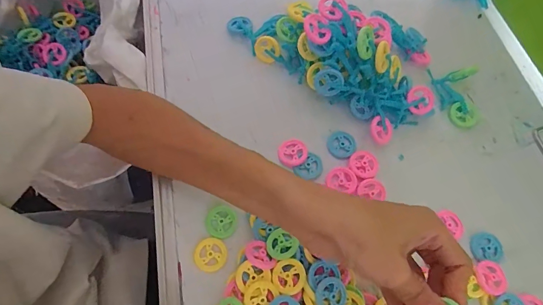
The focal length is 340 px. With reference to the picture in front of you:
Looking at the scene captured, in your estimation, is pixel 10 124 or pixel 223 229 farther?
pixel 223 229

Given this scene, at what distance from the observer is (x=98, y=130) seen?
0.294 m

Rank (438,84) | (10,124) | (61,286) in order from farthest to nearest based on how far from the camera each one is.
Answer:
(438,84), (61,286), (10,124)

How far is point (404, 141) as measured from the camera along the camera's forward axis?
1.184 feet

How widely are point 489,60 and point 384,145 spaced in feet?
0.620

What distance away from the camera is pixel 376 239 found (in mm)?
211

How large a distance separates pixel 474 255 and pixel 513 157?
127 mm

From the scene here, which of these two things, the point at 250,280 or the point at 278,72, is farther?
the point at 278,72

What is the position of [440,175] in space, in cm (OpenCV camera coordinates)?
(17.9, 2.5, 35.6)

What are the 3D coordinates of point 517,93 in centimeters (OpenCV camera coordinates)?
(29.1, -7.0, 39.9)

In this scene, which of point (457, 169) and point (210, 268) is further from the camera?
point (457, 169)

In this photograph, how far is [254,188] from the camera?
243 millimetres

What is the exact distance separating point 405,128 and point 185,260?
26.3 centimetres

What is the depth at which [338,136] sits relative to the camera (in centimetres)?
35.6

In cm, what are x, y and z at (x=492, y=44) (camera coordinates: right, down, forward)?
(27.6, -13.5, 42.0)

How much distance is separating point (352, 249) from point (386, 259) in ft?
0.067

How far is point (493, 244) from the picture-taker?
0.326 metres

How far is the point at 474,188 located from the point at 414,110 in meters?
0.108

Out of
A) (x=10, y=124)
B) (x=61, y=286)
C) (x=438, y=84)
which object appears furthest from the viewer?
(x=438, y=84)

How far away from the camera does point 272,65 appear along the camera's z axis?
38.7 cm

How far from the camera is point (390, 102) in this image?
1.145 ft

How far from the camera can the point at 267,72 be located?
0.390m

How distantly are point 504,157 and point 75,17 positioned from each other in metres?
0.620
